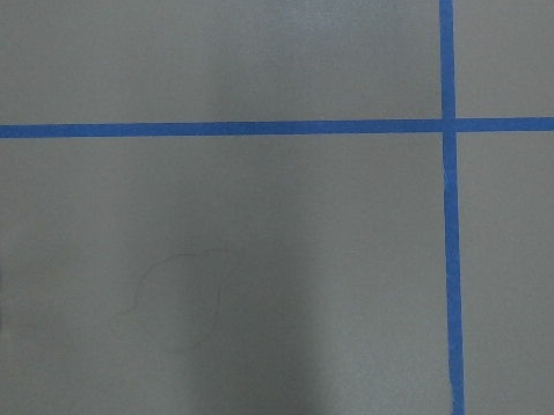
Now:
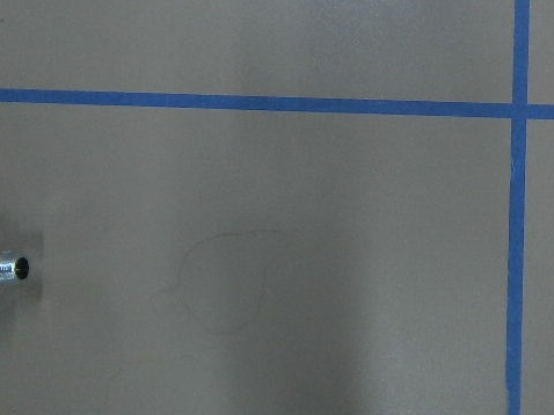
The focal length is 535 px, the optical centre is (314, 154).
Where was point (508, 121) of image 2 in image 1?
[439, 135]
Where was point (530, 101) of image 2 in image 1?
[458, 115]
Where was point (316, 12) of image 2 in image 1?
[257, 40]
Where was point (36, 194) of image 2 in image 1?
out of view
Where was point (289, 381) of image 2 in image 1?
[247, 393]
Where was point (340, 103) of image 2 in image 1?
[283, 125]
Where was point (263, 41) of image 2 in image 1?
[208, 69]
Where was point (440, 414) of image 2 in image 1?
[391, 413]
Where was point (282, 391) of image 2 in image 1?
[240, 402]
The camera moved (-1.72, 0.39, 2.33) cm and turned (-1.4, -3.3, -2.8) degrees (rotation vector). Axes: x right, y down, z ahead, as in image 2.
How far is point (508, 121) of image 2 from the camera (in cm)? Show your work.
In image 1: (439, 135)
Lens distortion: small
Without the rotation = (439, 135) rotated by (1.4, 3.3, 2.8) degrees = (473, 128)
Disparity in x = 473 − 508 = -35 px
Pixels from centre = 473 − 314 = 159 px
Depth = (focal length × move right − pixels from centre × move ahead) ÷ disparity = (535 × (-1.72) − 159 × 2.33) ÷ (-35) = (-920.2 − 370.47) ÷ (-35) = -1290.67 ÷ (-35) = 36.9 cm
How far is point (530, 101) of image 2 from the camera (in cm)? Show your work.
In image 1: (458, 115)
Lens distortion: small
Without the rotation = (458, 115) rotated by (1.4, 3.3, 2.8) degrees = (494, 109)
Disparity in x = 494 − 530 = -36 px
Pixels from centre = 494 − 314 = 180 px
Depth = (focal length × move right − pixels from centre × move ahead) ÷ disparity = (535 × (-1.72) − 180 × 2.33) ÷ (-36) = (-920.2 − 419.4) ÷ (-36) = -1339.6 ÷ (-36) = 37.2 cm
